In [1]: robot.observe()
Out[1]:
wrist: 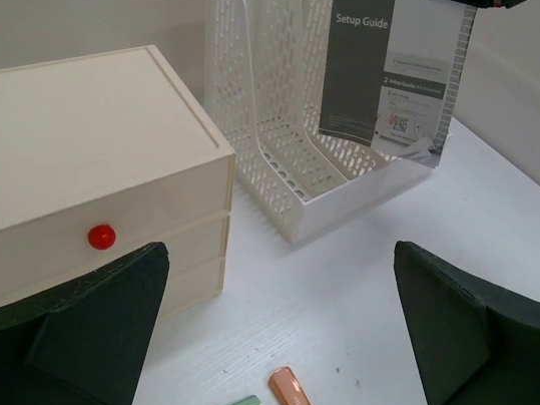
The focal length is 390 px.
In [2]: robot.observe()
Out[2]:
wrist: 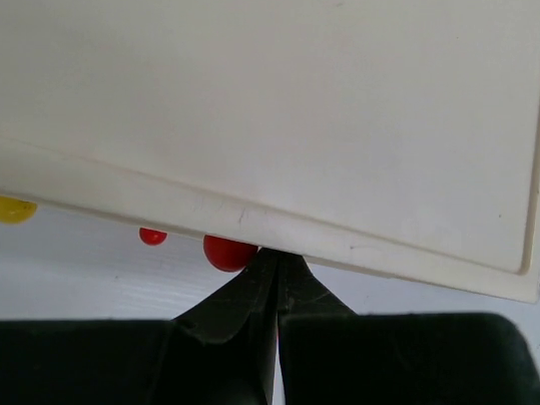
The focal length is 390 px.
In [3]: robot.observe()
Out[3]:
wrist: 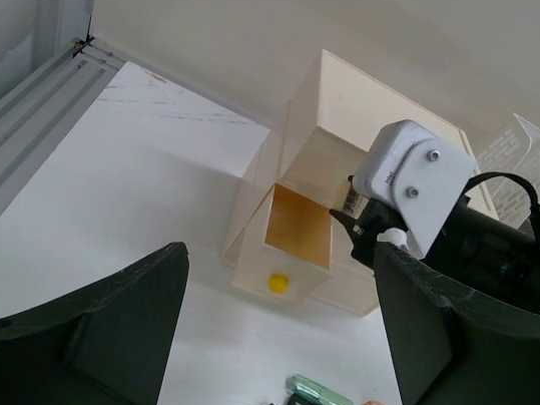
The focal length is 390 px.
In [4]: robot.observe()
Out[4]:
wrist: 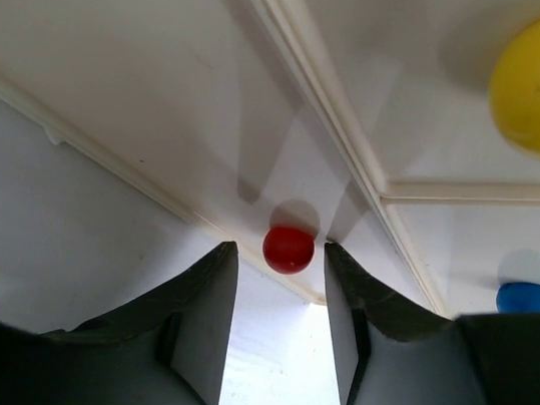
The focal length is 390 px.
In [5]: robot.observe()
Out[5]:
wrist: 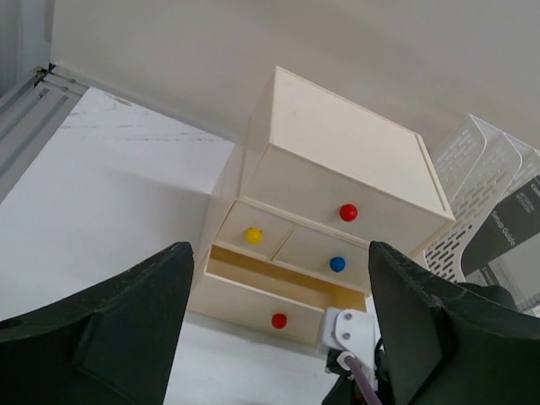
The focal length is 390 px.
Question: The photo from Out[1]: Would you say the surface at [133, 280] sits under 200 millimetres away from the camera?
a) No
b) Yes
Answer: b)

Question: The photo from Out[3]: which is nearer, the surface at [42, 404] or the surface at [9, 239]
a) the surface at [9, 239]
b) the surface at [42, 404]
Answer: b)

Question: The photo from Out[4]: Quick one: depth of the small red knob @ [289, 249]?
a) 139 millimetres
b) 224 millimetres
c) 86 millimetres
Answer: a)

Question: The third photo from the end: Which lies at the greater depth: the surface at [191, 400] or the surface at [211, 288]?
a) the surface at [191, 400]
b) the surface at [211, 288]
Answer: b)

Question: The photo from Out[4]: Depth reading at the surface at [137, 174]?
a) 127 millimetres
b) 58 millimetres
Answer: a)

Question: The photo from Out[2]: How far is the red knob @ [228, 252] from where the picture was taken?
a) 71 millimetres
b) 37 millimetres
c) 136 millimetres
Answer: c)

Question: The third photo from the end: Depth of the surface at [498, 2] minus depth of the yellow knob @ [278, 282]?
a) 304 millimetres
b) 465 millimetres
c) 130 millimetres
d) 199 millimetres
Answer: d)

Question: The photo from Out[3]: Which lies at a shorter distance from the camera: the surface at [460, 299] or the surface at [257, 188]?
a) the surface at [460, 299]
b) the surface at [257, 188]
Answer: a)

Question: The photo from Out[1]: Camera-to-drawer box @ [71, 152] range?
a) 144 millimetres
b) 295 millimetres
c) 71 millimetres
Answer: b)

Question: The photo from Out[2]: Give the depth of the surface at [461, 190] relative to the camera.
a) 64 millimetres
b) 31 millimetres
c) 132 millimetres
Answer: c)

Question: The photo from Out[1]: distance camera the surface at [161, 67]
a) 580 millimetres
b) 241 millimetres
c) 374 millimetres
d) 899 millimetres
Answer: c)

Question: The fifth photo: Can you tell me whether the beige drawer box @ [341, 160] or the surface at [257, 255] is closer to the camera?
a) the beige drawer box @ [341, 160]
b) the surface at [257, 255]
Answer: a)

